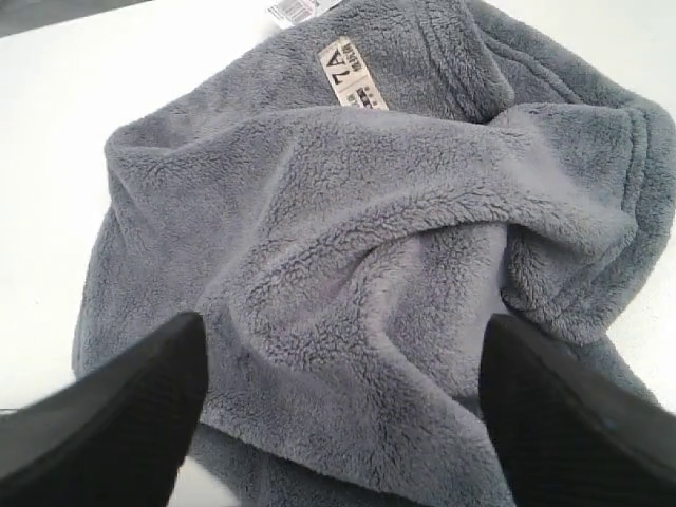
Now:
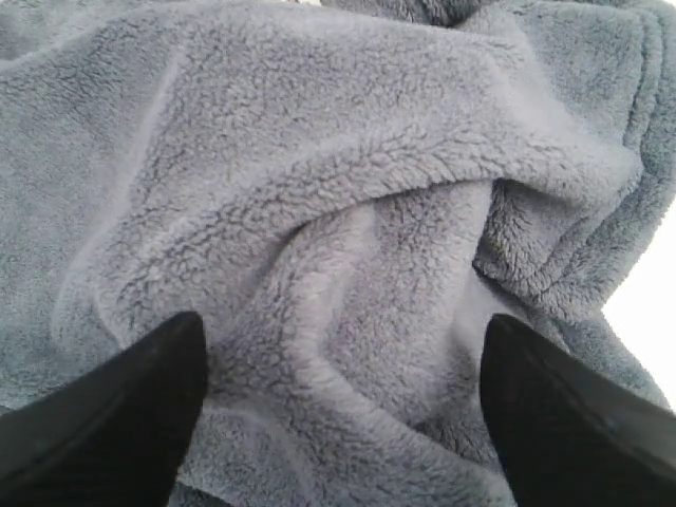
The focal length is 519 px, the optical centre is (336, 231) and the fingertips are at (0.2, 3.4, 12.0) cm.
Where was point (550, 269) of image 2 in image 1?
[560, 300]
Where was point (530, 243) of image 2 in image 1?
[544, 279]
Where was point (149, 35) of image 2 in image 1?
[272, 131]
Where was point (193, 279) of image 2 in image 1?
[299, 284]
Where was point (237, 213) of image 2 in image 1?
[329, 239]
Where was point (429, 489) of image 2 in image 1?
[458, 433]
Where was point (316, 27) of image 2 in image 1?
[384, 124]
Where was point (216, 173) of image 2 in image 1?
[315, 217]
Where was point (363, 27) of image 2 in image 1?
[415, 123]
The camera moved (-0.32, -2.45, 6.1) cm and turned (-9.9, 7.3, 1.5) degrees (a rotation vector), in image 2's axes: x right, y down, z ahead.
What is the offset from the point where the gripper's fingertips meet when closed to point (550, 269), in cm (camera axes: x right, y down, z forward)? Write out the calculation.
Match in image 1: (560, 300)
Lens distortion: small
Without the rotation = (560, 300) rotated by (9.9, -7.3, -1.5) degrees = (484, 204)
Disparity in x = 484 − 550 = -66 px
Pixels from centre = 484 − 336 = 148 px
Depth = (focal length × move right − pixels from centre × move ahead) / disparity = (519 × (-0.32) − 148 × 6.1) / (-66) = (-166.08 − 902.8) / (-66) = -1068.88 / (-66) = 16.2 cm
Right of the camera = (x − centre x) × depth / focal length = (550 − 336) × 16.2 / 519 = 6.7 cm
Down from the camera = (y − centre y) × depth / focal length = (269 − 231) × 16.2 / 519 = 1.2 cm
From the fingertips = (right, down, depth) − fingertips = (6.7, 1.2, 16.2) − (0.2, 3.4, 12.0) = (6.5, -2.2, 4.2) cm
Is that point where the fingertips would close? no
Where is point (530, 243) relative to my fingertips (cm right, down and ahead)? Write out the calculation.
Match in image 1: (544, 279)
Lens distortion: small
Without the rotation = (544, 279) rotated by (9.9, -7.3, -1.5) degrees = (470, 184)
Disparity in x = 470 − 530 = -60 px
Pixels from centre = 470 − 336 = 134 px
Depth = (focal length × move right − pixels from centre × move ahead) / disparity = (519 × (-0.32) − 134 × 6.1) / (-60) = (-166.08 − 817.4) / (-60) = -983.48 / (-60) = 16.4 cm
Right of the camera = (x − centre x) × depth / focal length = (530 − 336) × 16.4 / 519 = 6.1 cm
Down from the camera = (y − centre y) × depth / focal length = (243 − 231) × 16.4 / 519 = 0.4 cm
From the fingertips = (right, down, depth) − fingertips = (6.1, 0.4, 16.4) − (0.2, 3.4, 12.0) = (5.9, -3.0, 4.4) cm
Is that point where the fingertips would close? no
